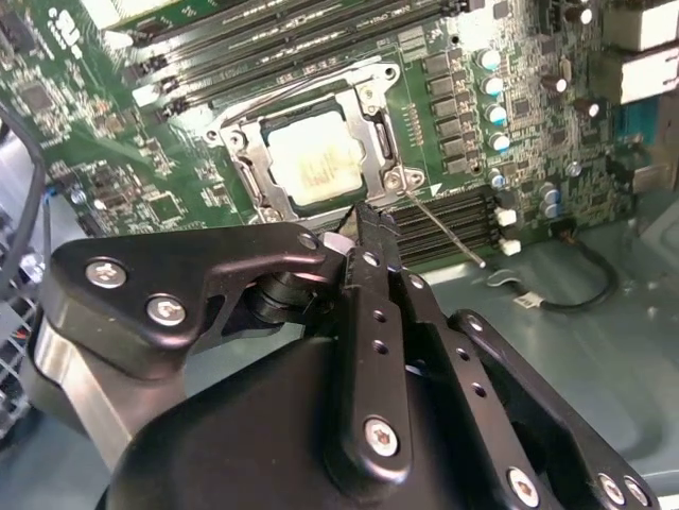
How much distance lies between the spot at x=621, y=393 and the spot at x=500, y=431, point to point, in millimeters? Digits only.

126

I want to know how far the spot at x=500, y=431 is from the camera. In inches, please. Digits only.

2.9

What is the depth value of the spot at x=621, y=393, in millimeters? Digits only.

165

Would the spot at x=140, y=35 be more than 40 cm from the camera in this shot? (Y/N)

N

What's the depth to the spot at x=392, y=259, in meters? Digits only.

0.133

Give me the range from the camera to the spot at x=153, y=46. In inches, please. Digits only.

7.5

